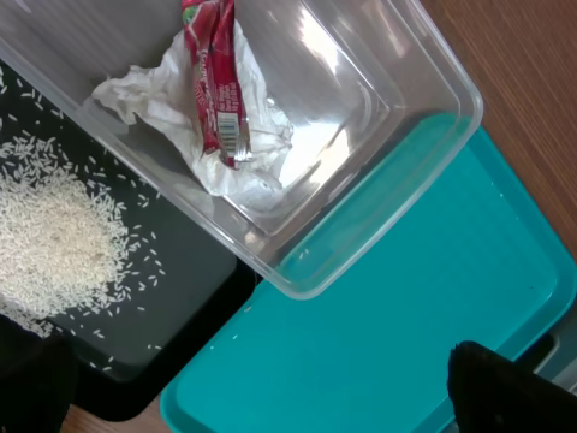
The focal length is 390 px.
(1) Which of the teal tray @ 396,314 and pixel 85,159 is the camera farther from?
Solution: the teal tray @ 396,314
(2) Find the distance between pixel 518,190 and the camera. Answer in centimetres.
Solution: approx. 40.5 cm
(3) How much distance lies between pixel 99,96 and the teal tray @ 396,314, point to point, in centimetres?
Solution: approx. 34.6 cm
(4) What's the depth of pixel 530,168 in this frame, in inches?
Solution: approx. 16.6 in
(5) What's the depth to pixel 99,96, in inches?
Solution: approx. 10.0 in
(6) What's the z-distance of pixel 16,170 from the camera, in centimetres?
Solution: approx. 28.7 cm
